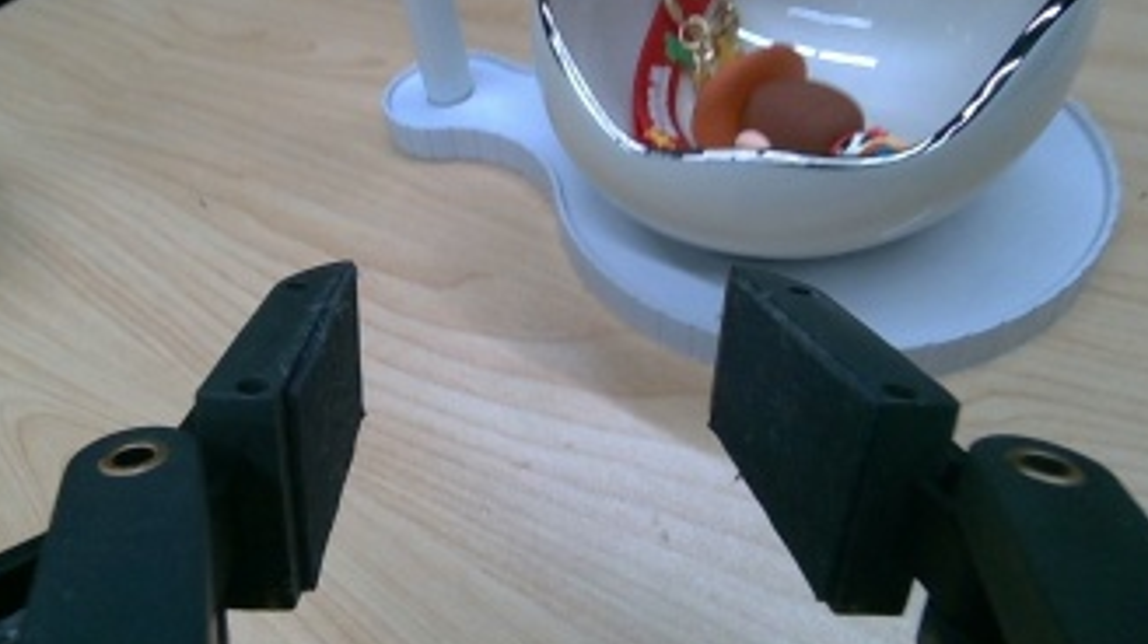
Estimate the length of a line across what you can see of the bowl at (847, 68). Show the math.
Actual span ≈ 12.3 cm
Edge pixels: (537, 68), (1076, 68)
Span in the image = 1076 - 537 = 539 px
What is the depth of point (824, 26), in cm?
24.6
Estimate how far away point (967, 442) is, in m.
0.19
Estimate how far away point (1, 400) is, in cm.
26.9
